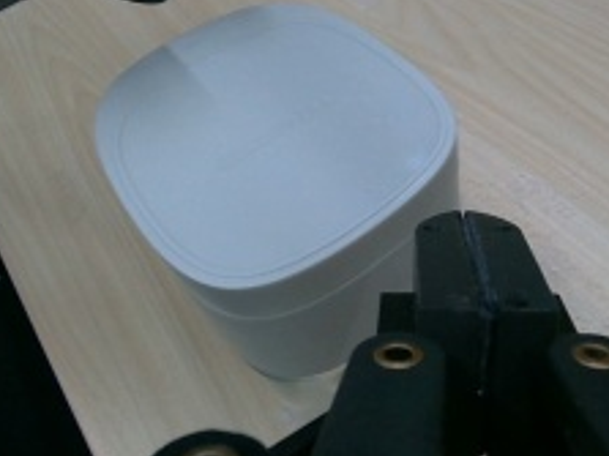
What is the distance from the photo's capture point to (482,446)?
0.076m

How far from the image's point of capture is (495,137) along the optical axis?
270 millimetres

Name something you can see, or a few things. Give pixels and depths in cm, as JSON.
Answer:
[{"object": "container", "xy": [279, 176], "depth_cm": 13.1}]

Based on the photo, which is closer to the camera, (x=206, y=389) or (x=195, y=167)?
(x=195, y=167)

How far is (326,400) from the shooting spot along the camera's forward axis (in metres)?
0.219

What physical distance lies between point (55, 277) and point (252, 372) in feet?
0.347

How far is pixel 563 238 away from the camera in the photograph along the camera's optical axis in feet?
0.760

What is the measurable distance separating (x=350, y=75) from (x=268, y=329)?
0.207 ft

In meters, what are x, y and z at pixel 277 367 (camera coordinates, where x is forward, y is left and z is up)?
(0.152, 0.006, -0.035)

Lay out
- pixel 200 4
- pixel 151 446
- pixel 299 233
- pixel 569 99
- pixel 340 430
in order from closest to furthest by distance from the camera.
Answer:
pixel 340 430, pixel 299 233, pixel 151 446, pixel 569 99, pixel 200 4

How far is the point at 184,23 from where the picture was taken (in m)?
0.372

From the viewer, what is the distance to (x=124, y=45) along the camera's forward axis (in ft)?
1.220

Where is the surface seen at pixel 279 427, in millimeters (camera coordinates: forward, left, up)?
(218, 8, -72)

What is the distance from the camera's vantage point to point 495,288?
7.6 centimetres

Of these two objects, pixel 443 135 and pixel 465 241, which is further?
pixel 443 135

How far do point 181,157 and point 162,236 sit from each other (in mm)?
21

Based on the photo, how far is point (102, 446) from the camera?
0.231 m

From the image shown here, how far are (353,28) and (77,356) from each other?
0.176 meters
